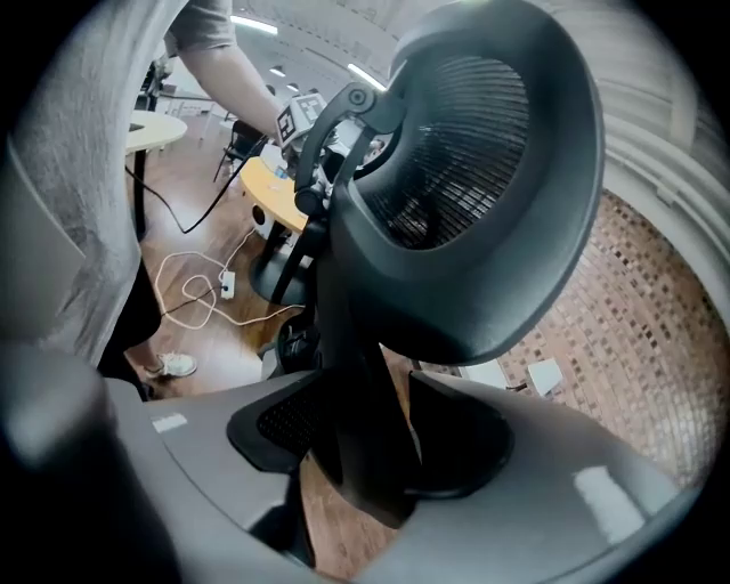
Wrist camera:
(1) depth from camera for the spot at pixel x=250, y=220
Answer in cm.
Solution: roughly 144.5cm
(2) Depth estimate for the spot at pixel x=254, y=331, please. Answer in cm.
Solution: roughly 94.4cm
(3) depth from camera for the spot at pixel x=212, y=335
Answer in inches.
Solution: roughly 29.9in
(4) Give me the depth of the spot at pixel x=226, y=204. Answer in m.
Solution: roughly 1.352m
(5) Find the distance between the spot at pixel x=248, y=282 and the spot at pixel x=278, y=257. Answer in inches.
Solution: roughly 16.1in
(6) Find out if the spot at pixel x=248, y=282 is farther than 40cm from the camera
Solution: yes
